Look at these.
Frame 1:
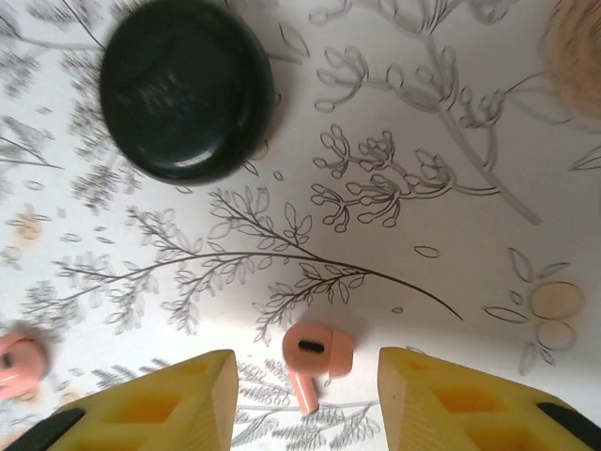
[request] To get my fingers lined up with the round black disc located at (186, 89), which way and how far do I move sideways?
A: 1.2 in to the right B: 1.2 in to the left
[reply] B: 1.2 in to the left
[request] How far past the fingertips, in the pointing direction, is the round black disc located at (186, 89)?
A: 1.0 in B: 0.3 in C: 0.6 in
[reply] A: 1.0 in
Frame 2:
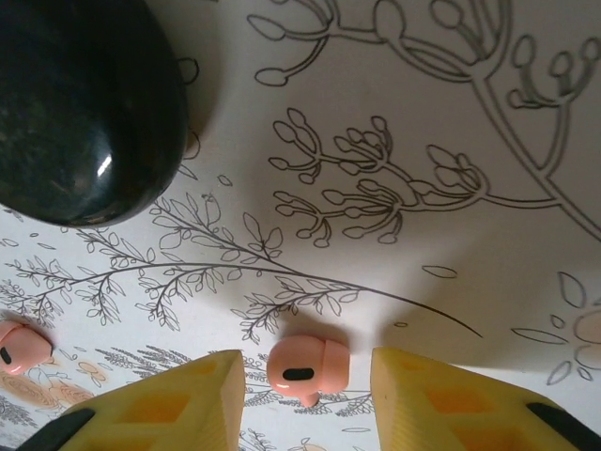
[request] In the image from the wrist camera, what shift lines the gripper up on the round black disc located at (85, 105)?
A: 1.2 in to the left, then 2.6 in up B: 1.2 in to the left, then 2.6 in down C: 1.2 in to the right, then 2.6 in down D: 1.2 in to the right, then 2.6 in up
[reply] A: 1.2 in to the left, then 2.6 in up
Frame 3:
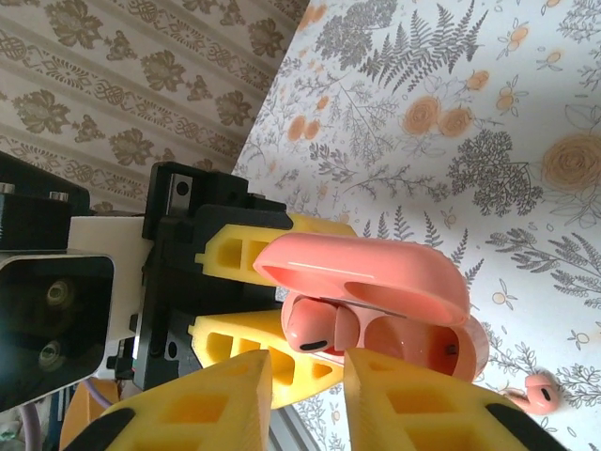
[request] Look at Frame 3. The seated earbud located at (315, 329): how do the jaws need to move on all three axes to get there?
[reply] 0.1 in to the right, then 0.0 in up, then 0.5 in forward
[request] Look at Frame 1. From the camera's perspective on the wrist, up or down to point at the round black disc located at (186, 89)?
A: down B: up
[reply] B: up
